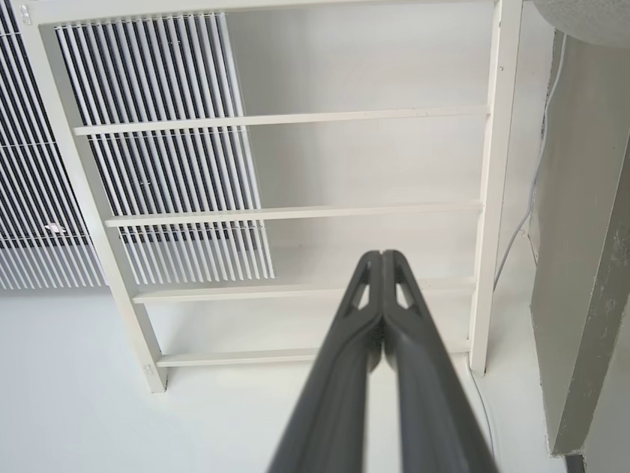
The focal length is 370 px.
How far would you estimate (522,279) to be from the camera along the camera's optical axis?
3.227 ft

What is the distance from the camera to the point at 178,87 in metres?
0.85

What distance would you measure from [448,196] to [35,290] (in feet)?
4.41

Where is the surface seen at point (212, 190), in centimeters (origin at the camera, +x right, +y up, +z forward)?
(-24.9, 11.4, 95.3)

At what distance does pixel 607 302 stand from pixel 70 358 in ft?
4.71

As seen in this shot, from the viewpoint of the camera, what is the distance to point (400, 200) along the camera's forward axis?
1.02 meters

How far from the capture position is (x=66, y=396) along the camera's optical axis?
1.16m

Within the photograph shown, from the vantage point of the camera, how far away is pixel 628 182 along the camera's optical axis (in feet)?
1.77

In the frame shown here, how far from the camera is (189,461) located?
1038 mm

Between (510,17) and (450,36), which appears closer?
(510,17)

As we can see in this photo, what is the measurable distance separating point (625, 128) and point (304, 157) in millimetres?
726

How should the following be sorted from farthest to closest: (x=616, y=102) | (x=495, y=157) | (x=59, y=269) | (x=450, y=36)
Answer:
(x=59, y=269) > (x=450, y=36) > (x=495, y=157) > (x=616, y=102)

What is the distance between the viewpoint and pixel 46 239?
1213 millimetres

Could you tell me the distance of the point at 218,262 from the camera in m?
1.04

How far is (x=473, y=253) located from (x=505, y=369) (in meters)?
0.33

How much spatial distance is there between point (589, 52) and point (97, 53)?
38.62 inches

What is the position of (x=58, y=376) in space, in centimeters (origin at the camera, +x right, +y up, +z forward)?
(-75.3, -41.4, 118.1)

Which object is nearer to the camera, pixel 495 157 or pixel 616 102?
pixel 616 102

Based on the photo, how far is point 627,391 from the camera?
0.64 metres

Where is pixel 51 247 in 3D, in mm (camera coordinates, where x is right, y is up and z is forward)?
(-799, -33, 1226)

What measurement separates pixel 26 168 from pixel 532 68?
4.452 feet

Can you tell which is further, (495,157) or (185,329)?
(185,329)

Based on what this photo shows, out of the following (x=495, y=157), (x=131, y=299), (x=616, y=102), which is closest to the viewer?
(x=616, y=102)
